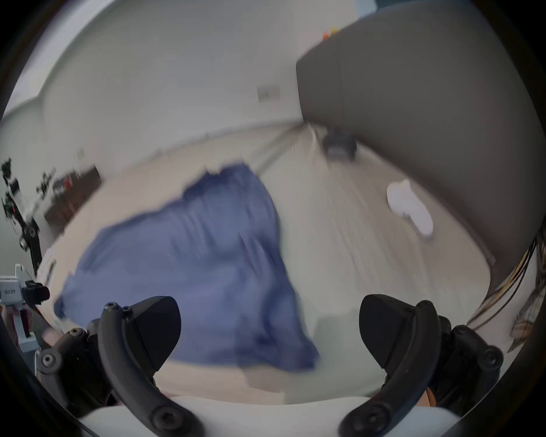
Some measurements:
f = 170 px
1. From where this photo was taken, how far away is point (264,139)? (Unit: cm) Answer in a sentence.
The camera is 80.3 centimetres from point (264,139).
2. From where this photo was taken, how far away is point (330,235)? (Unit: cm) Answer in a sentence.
The camera is 26.6 centimetres from point (330,235).
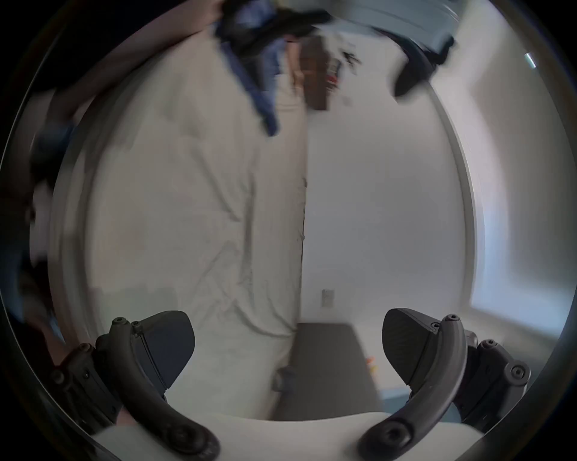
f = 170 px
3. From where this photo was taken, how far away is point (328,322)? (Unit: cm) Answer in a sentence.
The camera is 139.1 centimetres from point (328,322).
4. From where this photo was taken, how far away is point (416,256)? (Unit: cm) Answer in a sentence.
The camera is 131.1 centimetres from point (416,256).
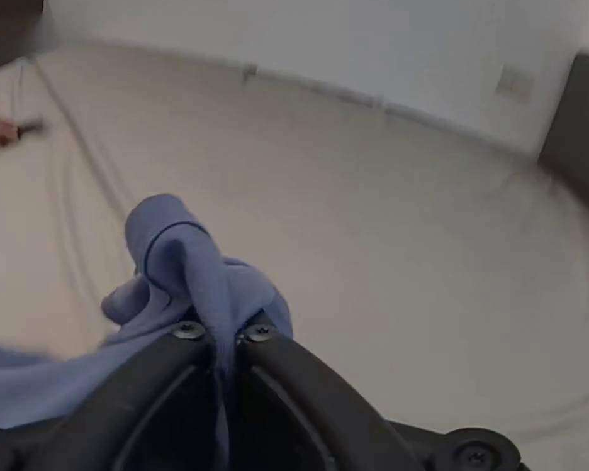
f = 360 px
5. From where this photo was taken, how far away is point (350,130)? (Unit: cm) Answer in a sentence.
The camera is 98.4 centimetres from point (350,130).
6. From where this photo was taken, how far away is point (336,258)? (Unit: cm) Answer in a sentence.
The camera is 51.1 centimetres from point (336,258).
